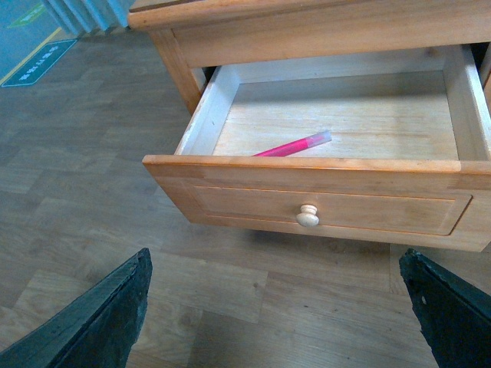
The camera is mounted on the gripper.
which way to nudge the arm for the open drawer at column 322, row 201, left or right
right
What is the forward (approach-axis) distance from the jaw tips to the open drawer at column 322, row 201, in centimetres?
19.7
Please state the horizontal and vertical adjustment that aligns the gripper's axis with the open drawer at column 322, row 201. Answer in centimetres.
7.2 to the right; 10.4 down
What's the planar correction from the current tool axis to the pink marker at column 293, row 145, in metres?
0.057 to the right; 0.093 down
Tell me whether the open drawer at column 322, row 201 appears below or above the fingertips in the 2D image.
above
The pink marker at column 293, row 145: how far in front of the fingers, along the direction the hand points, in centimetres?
32.6
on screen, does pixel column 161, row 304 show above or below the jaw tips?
below
